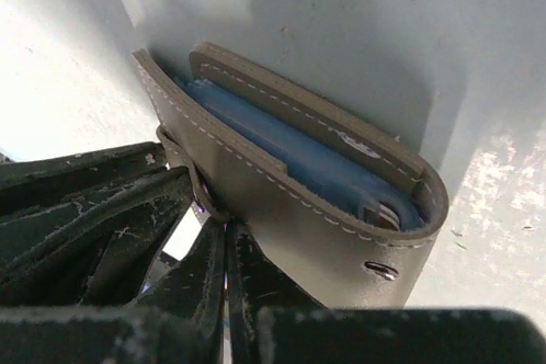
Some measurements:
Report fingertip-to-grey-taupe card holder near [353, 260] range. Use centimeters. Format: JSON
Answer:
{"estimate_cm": 6.0}
